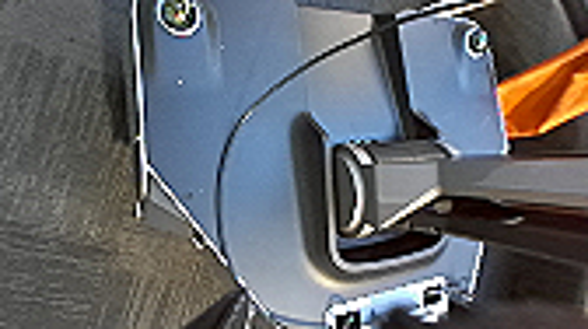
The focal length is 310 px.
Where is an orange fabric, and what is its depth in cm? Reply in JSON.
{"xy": [540, 96], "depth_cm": 81.8}
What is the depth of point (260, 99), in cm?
44.6
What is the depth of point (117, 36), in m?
0.625
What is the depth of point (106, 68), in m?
0.620
